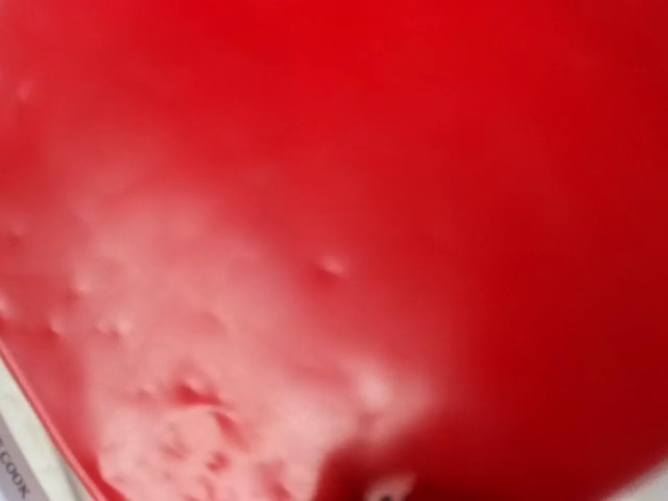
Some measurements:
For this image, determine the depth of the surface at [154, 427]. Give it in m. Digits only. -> 0.114
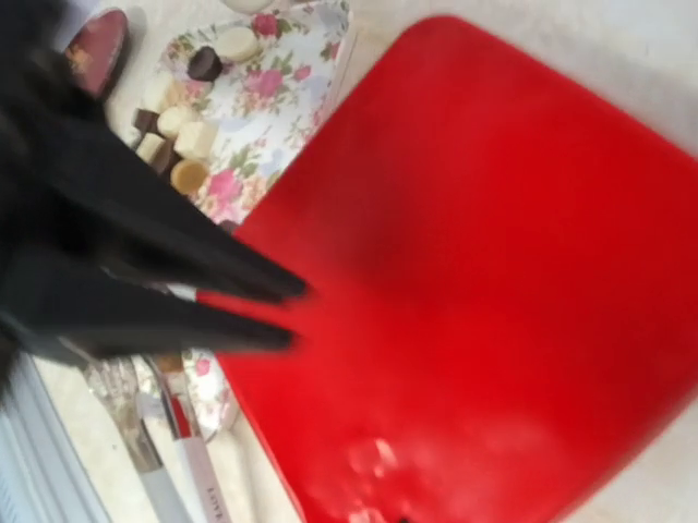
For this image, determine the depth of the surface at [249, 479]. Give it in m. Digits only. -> 0.299
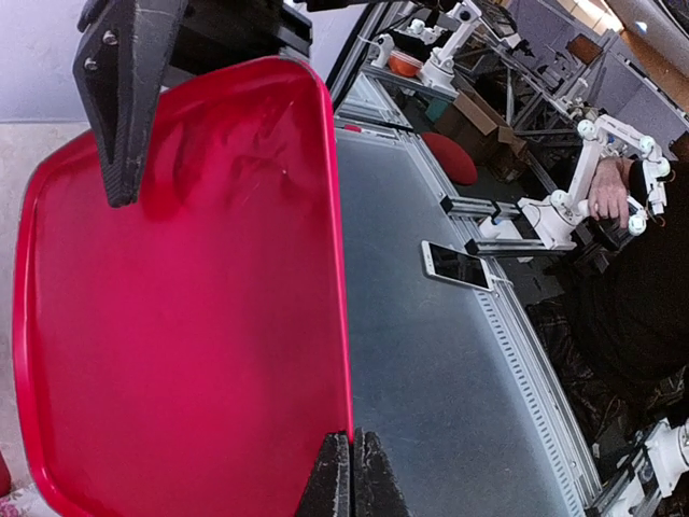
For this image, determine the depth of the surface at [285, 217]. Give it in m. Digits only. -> 0.108
